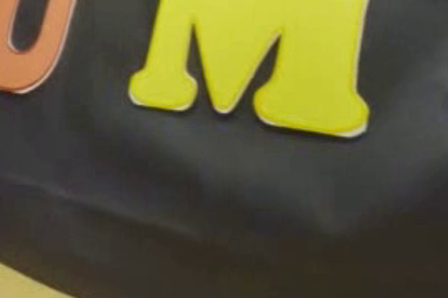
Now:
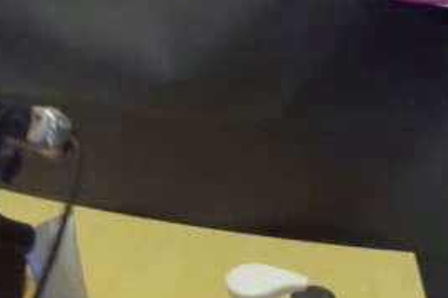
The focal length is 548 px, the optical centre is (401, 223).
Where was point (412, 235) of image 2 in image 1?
out of view
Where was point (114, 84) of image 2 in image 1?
[265, 232]
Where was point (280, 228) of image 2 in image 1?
out of view
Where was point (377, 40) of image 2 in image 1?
out of view
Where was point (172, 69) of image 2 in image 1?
[331, 218]
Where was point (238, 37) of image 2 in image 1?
[404, 192]
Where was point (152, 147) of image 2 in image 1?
[300, 293]
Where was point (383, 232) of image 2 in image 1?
out of view
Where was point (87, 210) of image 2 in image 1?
out of view
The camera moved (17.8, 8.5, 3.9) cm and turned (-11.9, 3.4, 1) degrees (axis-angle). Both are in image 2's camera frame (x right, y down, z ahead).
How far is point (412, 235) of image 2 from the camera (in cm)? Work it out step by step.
Match in image 1: out of view, so can't triangulate
Depth by eye ≈ 84.6 cm
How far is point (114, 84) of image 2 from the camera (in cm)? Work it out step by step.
Match in image 1: (265, 232)
Lens distortion: too large to triangulate
Depth by eye ≈ 70.2 cm
